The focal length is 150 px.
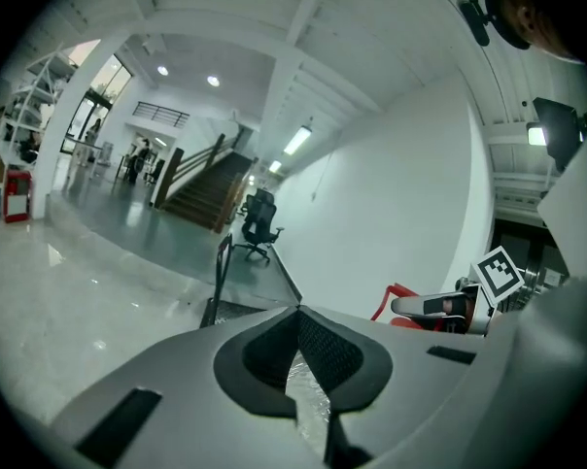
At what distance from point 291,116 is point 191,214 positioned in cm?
282.1

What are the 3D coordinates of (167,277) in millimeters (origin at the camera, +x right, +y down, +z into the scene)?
(-1162, 393, 1081)

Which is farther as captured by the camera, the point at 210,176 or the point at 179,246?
the point at 210,176

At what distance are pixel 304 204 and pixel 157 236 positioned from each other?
2.314 meters

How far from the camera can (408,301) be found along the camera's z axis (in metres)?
0.175

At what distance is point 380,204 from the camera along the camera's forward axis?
3.582ft

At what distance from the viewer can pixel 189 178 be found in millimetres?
3399

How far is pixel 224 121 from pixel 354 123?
4254mm

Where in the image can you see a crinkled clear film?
[307,393]

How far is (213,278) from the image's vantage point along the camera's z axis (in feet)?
4.370

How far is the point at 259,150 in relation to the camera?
13.793 feet

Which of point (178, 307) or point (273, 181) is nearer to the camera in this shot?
point (178, 307)

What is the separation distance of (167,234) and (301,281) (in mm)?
1961

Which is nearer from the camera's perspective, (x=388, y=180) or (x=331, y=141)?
(x=388, y=180)

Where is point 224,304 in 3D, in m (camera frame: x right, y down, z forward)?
(-0.645, 0.650, 1.210)

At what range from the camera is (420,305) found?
0.156m

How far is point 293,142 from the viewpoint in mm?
2618

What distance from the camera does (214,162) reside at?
15.675 feet
